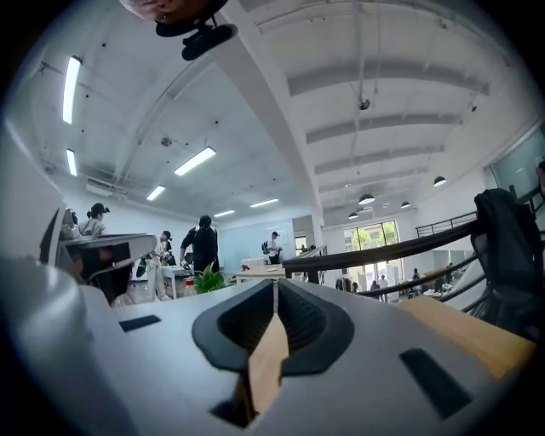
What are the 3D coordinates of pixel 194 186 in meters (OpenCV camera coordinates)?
(-3.476, -1.260, 4.984)

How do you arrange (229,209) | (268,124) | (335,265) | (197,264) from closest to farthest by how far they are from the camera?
(335,265), (268,124), (197,264), (229,209)

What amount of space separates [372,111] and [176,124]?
15.386 ft

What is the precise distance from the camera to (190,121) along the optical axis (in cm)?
215.7

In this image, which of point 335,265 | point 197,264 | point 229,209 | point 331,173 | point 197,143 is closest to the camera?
point 335,265

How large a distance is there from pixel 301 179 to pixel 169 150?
368.1cm

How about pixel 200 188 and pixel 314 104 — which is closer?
pixel 314 104

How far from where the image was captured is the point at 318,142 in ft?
10.869

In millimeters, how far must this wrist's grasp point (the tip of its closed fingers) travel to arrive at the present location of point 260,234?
6775

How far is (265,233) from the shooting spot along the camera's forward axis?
263.84 inches

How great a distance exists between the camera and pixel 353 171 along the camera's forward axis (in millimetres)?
4578

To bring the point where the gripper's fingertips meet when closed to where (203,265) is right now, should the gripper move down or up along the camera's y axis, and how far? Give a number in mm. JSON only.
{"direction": "down", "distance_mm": 784}

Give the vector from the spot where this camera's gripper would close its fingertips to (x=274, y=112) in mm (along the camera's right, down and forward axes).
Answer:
(6, -918, 802)

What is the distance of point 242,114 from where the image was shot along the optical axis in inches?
91.13

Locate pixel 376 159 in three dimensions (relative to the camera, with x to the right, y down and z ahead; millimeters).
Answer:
(3706, -2047, 3730)

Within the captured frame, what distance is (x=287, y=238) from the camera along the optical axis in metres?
6.347

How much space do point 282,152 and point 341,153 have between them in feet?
11.452

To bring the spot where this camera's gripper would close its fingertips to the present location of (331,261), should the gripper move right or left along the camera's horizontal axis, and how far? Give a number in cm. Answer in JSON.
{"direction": "right", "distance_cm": 36.2}

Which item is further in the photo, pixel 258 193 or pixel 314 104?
pixel 258 193

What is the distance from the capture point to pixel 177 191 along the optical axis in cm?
501.4

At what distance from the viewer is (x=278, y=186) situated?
19.327 feet

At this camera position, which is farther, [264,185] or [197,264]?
[264,185]

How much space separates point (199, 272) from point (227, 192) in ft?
15.135

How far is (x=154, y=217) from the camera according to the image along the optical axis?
4.599 meters

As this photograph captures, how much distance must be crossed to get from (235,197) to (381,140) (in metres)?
6.607

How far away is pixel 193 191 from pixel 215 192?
3.276 feet

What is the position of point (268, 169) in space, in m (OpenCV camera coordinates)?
(-0.221, -1.677, 4.518)
